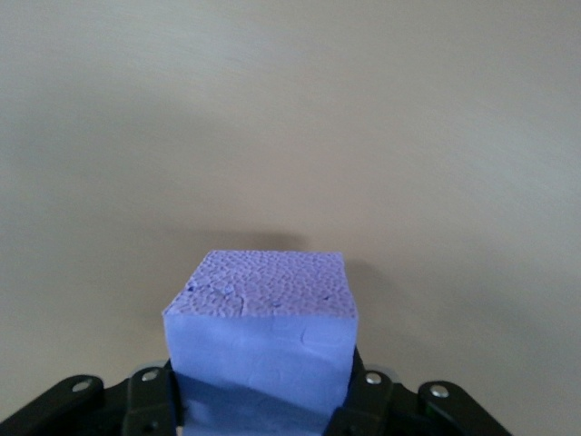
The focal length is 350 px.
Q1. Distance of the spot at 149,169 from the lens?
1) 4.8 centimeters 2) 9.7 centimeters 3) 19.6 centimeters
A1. 3

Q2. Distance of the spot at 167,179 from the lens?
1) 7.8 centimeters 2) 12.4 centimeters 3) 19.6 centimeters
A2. 3

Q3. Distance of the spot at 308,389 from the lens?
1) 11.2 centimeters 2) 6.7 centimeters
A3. 1

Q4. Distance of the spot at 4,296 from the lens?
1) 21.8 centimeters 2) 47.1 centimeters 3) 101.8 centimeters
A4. 1

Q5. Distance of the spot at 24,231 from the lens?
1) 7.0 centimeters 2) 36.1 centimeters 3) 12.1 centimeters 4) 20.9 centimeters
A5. 4

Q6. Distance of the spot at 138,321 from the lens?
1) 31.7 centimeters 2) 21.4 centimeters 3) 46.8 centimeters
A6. 2

